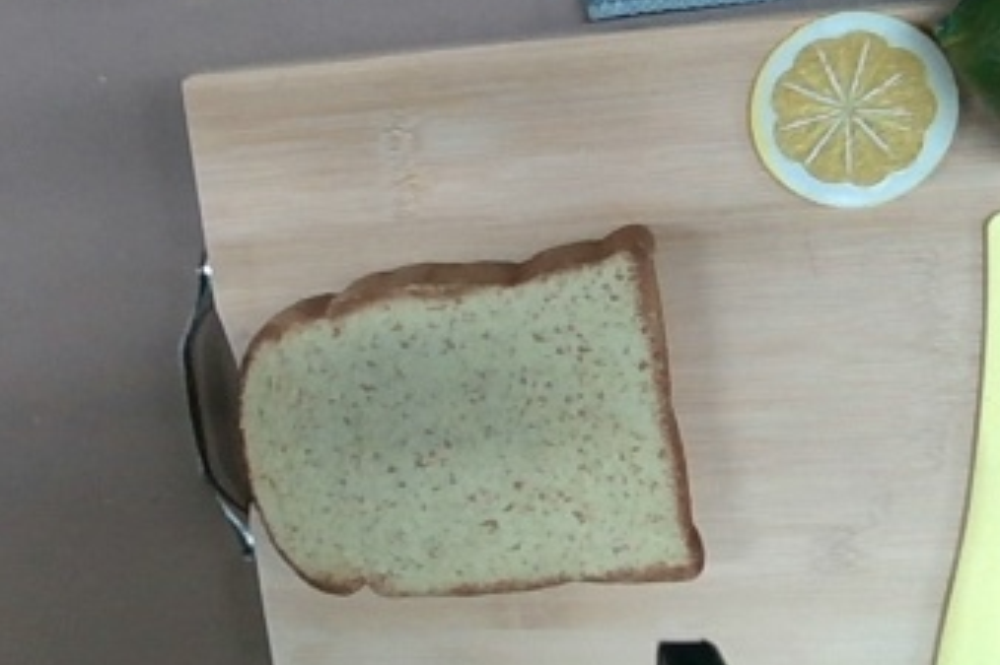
In the picture, does the wooden cutting board at (821,326) sit to the left or to the right of the jaws of the gripper?
[A] left [B] right
[B]

In the wrist camera image, which vertical direction is the lemon slice from the wooden cutting board at (821,326)? Pick down or up.
[A] down [B] up
[B]

To widen the gripper's gap from the lemon slice, is a move to the left or to the right needed?
[A] left [B] right
[A]

